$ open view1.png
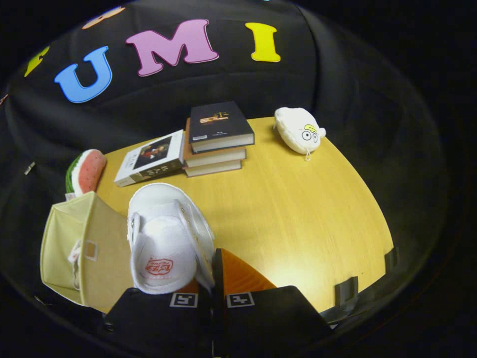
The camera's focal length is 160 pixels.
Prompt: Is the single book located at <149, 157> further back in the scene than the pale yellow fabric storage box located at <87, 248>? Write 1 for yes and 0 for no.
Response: 1

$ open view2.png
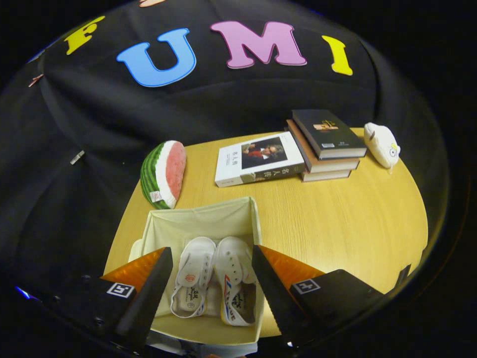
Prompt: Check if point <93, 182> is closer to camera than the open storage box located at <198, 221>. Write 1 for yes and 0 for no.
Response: 0

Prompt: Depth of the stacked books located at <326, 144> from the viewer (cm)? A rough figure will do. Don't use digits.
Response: Thirty-nine centimetres

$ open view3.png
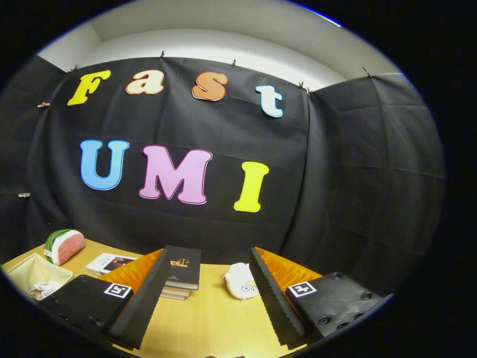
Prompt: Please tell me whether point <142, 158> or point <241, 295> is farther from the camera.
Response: Point <142, 158>

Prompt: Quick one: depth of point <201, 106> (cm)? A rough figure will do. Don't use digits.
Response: Eighty-one centimetres

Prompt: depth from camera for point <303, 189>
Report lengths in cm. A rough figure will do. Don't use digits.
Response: One hundred one centimetres

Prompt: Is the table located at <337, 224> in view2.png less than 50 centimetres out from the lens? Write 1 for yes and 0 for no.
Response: 1

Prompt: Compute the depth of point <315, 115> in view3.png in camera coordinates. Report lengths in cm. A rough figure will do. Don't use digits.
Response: One hundred seven centimetres

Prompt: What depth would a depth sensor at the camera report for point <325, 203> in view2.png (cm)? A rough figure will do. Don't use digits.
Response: Forty centimetres

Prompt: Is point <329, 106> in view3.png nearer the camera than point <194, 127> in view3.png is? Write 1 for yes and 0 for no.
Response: 0

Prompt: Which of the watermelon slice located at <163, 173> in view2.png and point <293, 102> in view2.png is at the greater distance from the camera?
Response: Point <293, 102> in view2.png

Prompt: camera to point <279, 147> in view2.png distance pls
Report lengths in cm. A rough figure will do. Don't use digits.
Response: Forty-nine centimetres

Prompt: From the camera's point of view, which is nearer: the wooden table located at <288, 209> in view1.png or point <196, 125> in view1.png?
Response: The wooden table located at <288, 209> in view1.png

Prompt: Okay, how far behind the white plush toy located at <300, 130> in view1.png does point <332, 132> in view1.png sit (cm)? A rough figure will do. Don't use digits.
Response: Thirty-nine centimetres

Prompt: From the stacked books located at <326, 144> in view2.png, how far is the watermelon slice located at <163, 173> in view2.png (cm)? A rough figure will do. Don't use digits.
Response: Forty-eight centimetres

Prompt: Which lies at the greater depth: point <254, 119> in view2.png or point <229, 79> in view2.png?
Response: Point <254, 119> in view2.png

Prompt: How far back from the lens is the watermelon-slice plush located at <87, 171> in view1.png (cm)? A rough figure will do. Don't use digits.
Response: Forty-one centimetres

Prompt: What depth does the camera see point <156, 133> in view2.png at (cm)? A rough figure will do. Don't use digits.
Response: Sixty-nine centimetres

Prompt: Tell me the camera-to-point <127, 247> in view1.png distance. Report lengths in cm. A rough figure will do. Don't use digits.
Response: Twenty-eight centimetres

